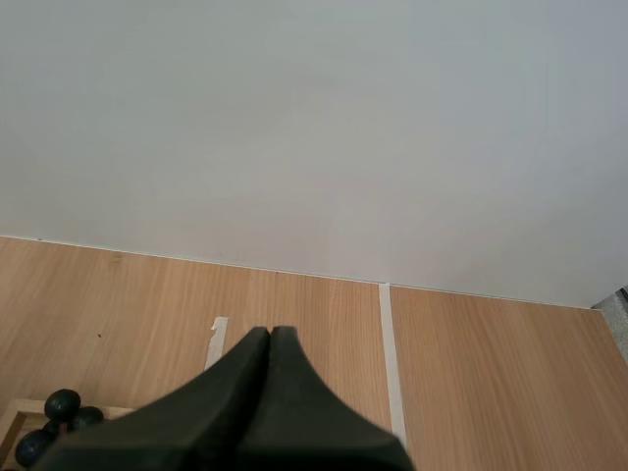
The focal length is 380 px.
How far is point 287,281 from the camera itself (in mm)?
397

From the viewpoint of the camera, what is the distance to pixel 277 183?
1.000 ft

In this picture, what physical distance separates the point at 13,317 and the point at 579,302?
22.91 inches

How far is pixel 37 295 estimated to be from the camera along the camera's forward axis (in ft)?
1.11

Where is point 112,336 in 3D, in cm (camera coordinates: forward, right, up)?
(33.0, -17.9, -8.5)

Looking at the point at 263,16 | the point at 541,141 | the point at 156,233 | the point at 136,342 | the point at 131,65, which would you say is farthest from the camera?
the point at 156,233

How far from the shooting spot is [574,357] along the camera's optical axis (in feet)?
1.33

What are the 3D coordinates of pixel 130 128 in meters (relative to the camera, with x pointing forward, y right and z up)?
(0.265, -0.130, 0.078)

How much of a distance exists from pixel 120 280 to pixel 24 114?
0.537ft

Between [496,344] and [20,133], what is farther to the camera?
[496,344]

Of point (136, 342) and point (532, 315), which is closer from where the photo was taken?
point (136, 342)

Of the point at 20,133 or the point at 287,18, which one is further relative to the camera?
the point at 20,133

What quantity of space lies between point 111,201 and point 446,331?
0.35 meters

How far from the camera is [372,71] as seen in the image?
0.23 meters

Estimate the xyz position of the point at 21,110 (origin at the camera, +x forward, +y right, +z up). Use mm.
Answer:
(255, -200, 88)

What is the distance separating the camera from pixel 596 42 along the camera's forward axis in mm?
213

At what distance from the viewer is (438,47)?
21.7cm

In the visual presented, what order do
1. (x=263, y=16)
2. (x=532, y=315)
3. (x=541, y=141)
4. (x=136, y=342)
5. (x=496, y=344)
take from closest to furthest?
(x=263, y=16), (x=541, y=141), (x=136, y=342), (x=496, y=344), (x=532, y=315)

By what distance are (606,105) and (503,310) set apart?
9.79 inches

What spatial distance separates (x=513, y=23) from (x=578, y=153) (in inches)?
4.78

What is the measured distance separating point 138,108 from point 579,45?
0.27 metres

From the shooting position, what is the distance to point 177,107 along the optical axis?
9.89 inches

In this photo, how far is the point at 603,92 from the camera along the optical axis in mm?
237
